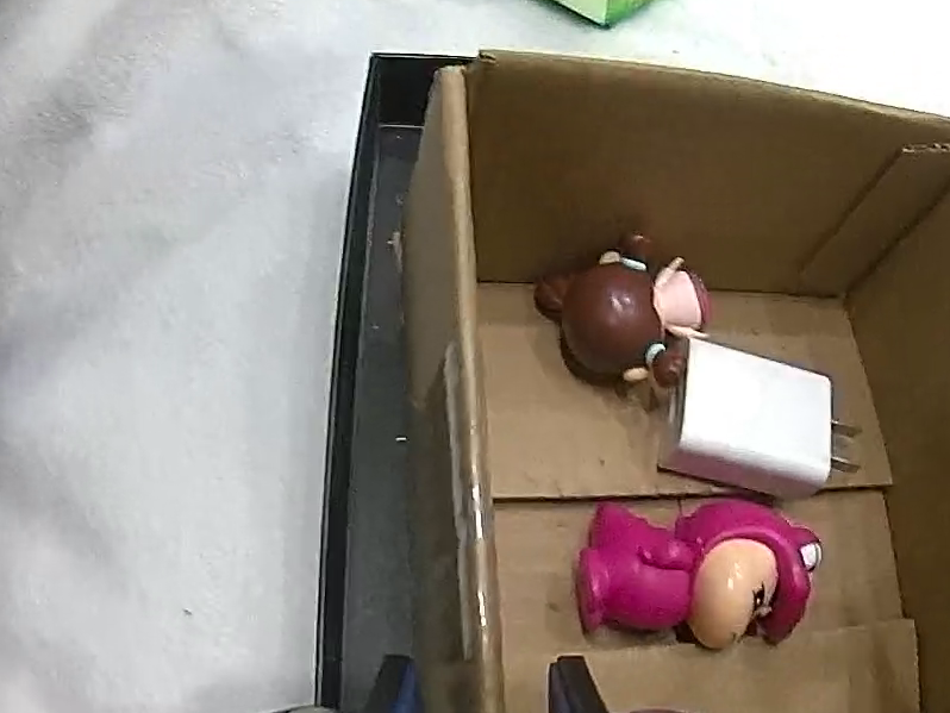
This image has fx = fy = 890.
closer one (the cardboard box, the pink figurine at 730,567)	The pink figurine
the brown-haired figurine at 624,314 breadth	4 centimetres
